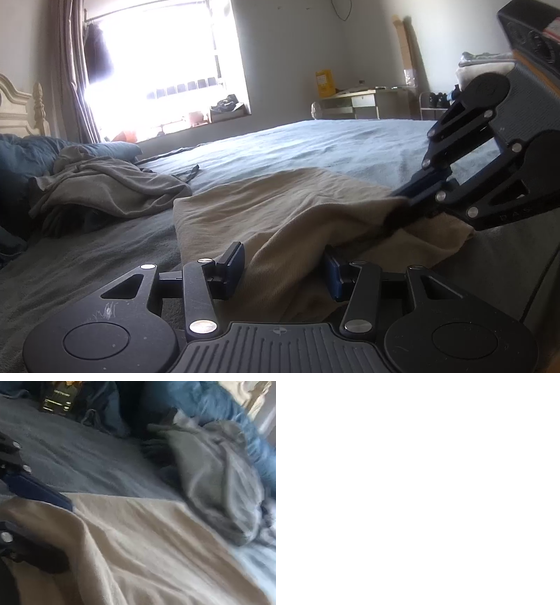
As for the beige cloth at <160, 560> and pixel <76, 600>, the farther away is the beige cloth at <160, 560>.
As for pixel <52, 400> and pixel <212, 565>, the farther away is pixel <52, 400>.
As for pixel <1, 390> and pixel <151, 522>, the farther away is pixel <1, 390>.
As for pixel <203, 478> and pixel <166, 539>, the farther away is pixel <203, 478>.
